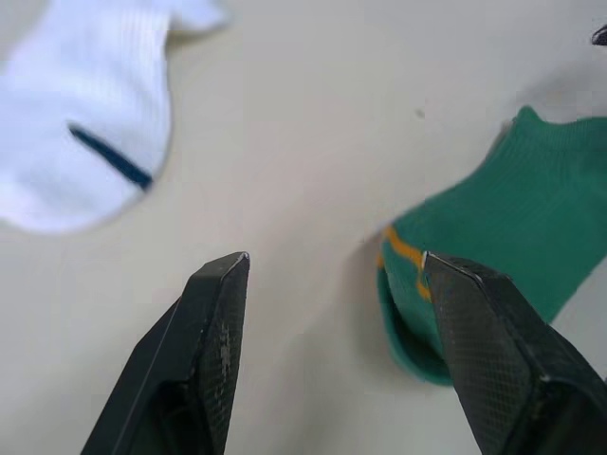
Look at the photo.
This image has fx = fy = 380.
Input: From where this photo was taken, how far away is the point at 160,93?
A) 12.6 inches
B) 8.1 inches
Output: B) 8.1 inches
Input: From where this photo was taken, how far away is the point at 420,116?
A) 39.8 inches
B) 81.4 inches
C) 9.5 inches
D) 19.5 inches
Output: C) 9.5 inches
Input: From where this photo was taken, how far away is the point at 97,146?
A) 7.6 inches
B) 11.3 inches
Output: A) 7.6 inches
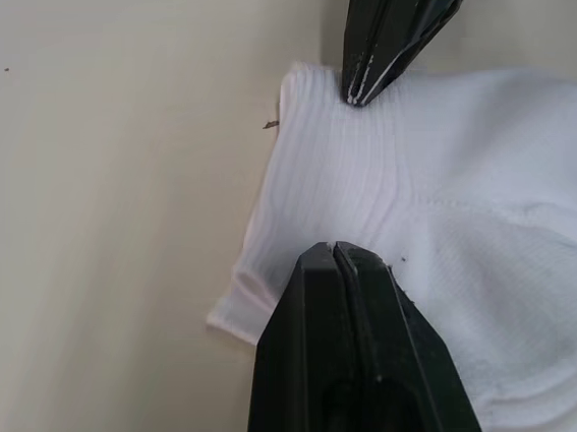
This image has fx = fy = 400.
Input: From where this photo was taken, how far away is the point at 553,178?
A) 4.1 inches
B) 6.6 inches
Output: A) 4.1 inches
Input: From where this photo was taken, how far away is the ribbed cuff near 328,176?
A) 4.2 inches
B) 2.1 inches
Output: A) 4.2 inches
Input: From where this photo was taken, how far away is the point at 426,246?
A) 3.9 inches
B) 14.0 inches
C) 2.1 inches
D) 7.4 inches
Output: A) 3.9 inches
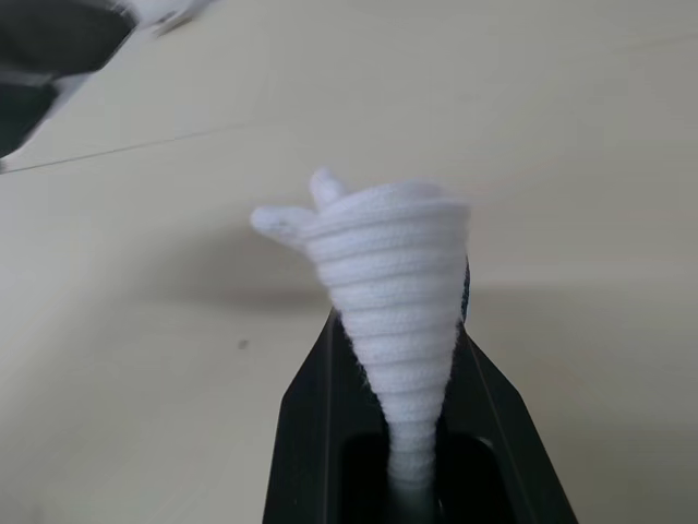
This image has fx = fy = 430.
Input: From where this photo was taken, how far away is the point at 344,243?
A) 4.2 inches
B) 2.4 inches
Output: B) 2.4 inches
Input: From where this photo was taken, how far away is the white socks near 384,296?
A) 20.6 inches
B) 4.8 inches
C) 2.3 inches
D) 10.0 inches
Output: C) 2.3 inches
Input: From where this photo was taken, how far away is the point at 386,395?
A) 5.2 inches
B) 2.4 inches
C) 24.3 inches
D) 11.2 inches
Output: B) 2.4 inches
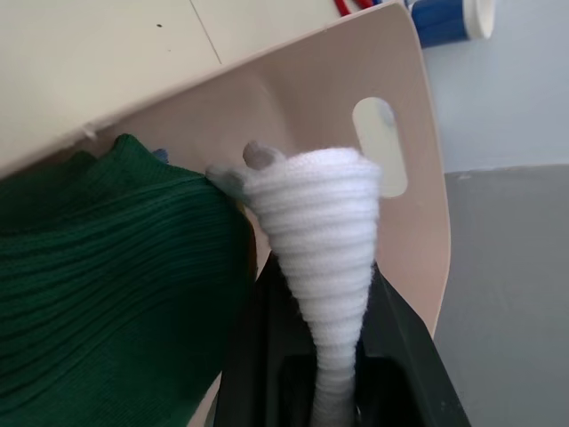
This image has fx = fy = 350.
Input: From where this photo was taken, how far away is the point at 59,274?
A) 2.8 inches
B) 5.8 inches
Output: A) 2.8 inches
Input: From where this photo was taken, how far away is the point at 311,261?
A) 3.2 inches
B) 2.3 inches
C) 4.5 inches
D) 1.6 inches
Output: B) 2.3 inches
Input: From where this photo was taken, how far away is the dark green ribbed sock near 107,268?
A) 1.7 inches
B) 3.1 inches
C) 5.8 inches
Output: B) 3.1 inches
